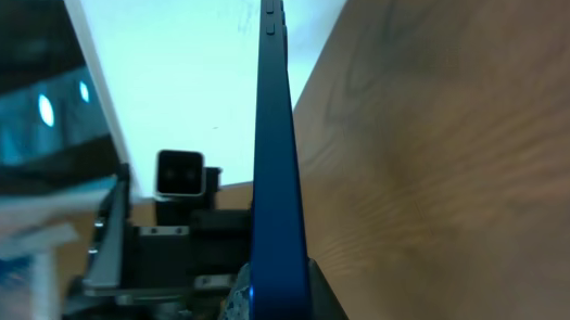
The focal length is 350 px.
Input: In this picture, how far from the camera is the spot at pixel (204, 243), in cm? Round it. Just the number.
Output: 27
Input: Depth of the spot at pixel (510, 235) from the viewer, in cm? Round it. Just the number.
Output: 32
Input: Camera-to-spot at pixel (418, 52) range, in cm? Round it. Just the number.
Output: 39
Input: camera to the spot at pixel (126, 285) distance pls
[cm] Round it. Just the number.
Output: 22
Input: Is it the case that the spot at pixel (108, 109) lies farther from the camera than the spot at pixel (569, 98)? Write 1 for yes and 0 for no.
Output: 1
Input: How far away does the spot at pixel (220, 76) sit from the point where this was shot, in cm? Round it. Just the number.
Output: 60
Input: Please estimate how far the spot at pixel (108, 109) lies from the spot at pixel (220, 76). [cm] Round it. Just the number.
Output: 22
